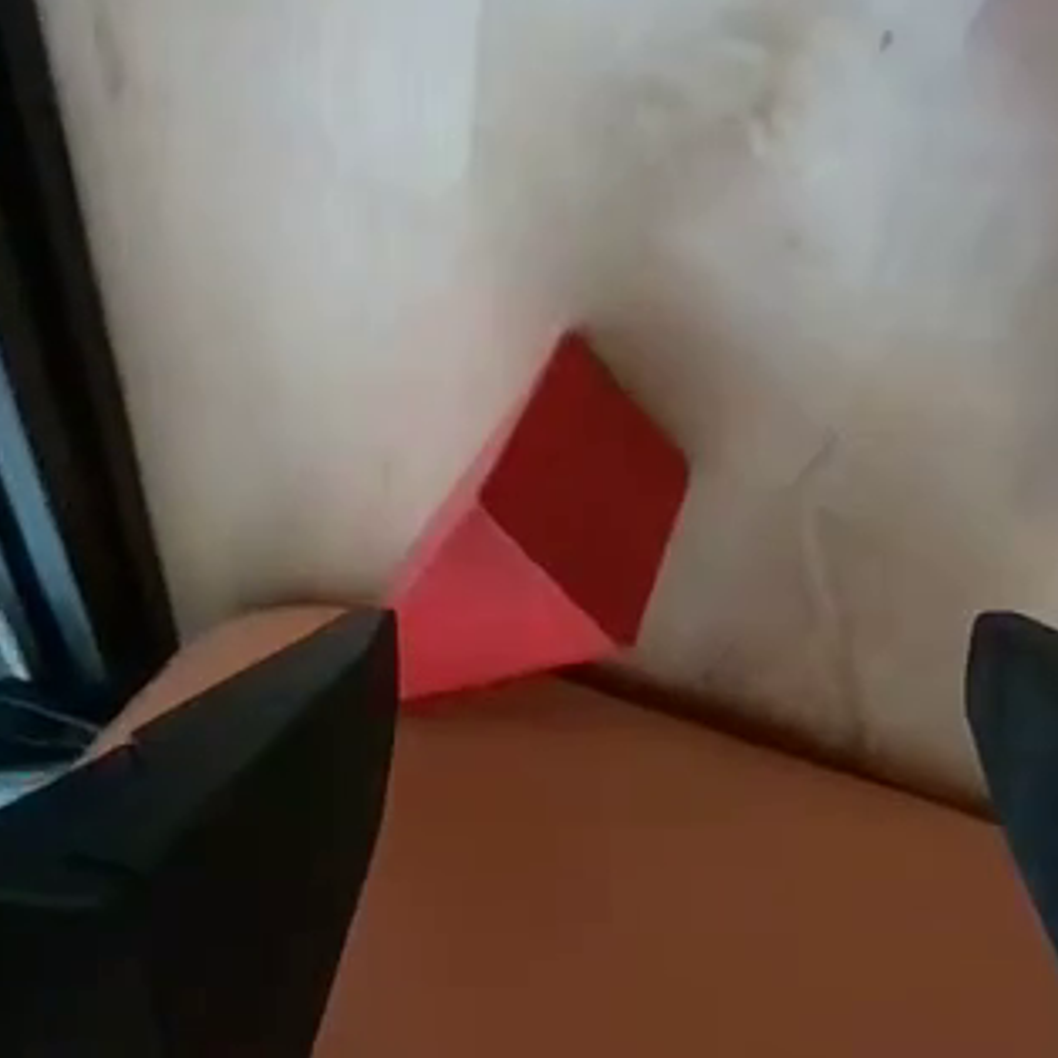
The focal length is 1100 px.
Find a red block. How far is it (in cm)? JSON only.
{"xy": [540, 530], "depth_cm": 11.8}
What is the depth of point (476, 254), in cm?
12.5
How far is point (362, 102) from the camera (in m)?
0.115
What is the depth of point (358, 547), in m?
0.174
